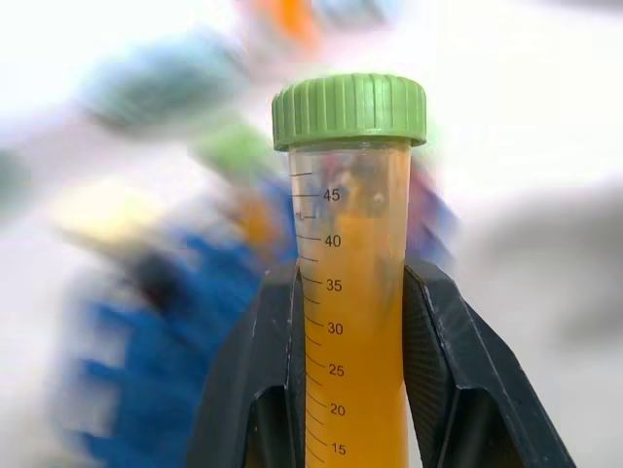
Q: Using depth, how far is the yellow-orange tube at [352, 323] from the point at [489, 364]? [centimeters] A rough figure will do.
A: 3 cm
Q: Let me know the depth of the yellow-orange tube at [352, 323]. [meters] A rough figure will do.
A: 0.08 m
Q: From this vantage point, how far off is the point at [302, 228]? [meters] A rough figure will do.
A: 0.08 m
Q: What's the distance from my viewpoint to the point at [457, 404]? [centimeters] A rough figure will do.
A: 6 cm
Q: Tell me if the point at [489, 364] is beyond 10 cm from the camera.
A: No
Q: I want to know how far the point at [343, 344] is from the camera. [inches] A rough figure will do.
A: 3 in
